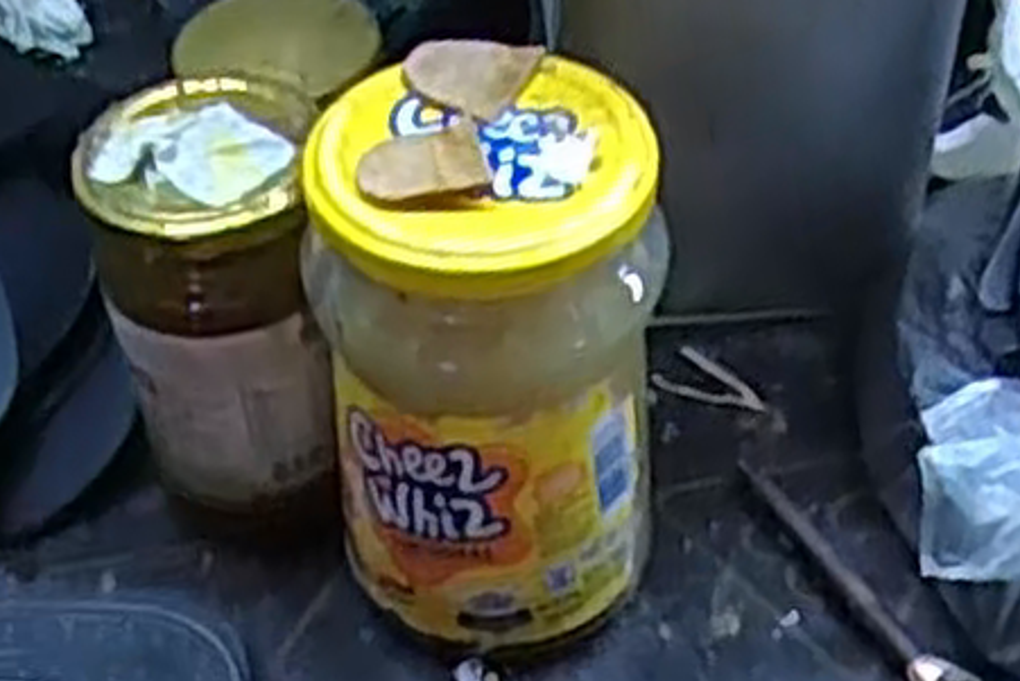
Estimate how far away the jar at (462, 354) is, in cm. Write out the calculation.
Edge pixels: (545, 56), (571, 638)
Physical size ~ 13.7 cm
Size in the image = sqrt((571 - 545)**2 + (638 - 56)**2) = 583 px
Focal length ~ 1650 px
Distance from the camera = focal length * physical size / size in the image = 1650 * 13.7 / 583 = 38.8 cm
